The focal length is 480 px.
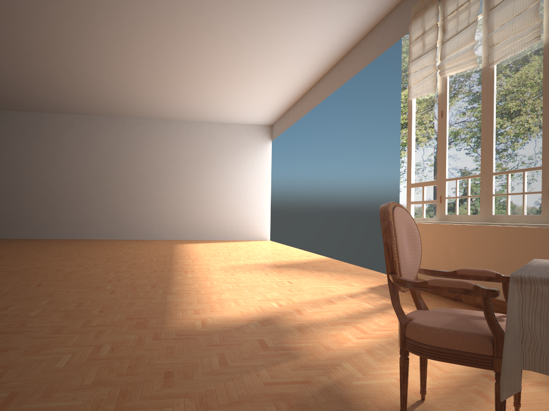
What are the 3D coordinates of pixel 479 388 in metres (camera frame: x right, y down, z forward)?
(1.03, 0.90, 2.40)

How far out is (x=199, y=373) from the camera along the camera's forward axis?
100 inches

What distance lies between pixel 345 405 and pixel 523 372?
1197 millimetres

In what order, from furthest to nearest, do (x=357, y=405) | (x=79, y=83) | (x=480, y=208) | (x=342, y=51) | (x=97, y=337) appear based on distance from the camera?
1. (x=79, y=83)
2. (x=342, y=51)
3. (x=480, y=208)
4. (x=97, y=337)
5. (x=357, y=405)

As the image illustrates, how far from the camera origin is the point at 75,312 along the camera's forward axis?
159 inches

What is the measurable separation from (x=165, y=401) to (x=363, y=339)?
1610 mm

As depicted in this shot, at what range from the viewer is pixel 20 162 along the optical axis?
14.9 metres

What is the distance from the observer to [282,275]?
6859 millimetres

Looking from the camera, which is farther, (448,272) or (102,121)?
(102,121)

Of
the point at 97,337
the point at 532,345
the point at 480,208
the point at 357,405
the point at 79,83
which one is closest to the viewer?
the point at 532,345

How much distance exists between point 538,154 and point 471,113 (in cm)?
110

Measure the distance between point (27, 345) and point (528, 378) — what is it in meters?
2.99

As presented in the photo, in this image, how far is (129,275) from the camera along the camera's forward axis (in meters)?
6.57

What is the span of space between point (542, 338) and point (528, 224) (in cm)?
301

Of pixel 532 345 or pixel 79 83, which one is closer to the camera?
pixel 532 345

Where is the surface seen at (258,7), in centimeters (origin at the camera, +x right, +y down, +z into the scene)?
(-24, -308, 716)

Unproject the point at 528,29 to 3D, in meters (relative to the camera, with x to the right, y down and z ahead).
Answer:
(2.21, -1.59, 4.14)

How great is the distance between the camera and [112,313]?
405cm

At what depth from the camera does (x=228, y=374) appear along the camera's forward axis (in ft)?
8.36

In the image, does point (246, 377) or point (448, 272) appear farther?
point (246, 377)

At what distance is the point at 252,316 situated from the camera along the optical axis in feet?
13.2

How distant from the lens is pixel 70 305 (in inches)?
172

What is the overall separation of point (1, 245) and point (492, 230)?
37.6ft
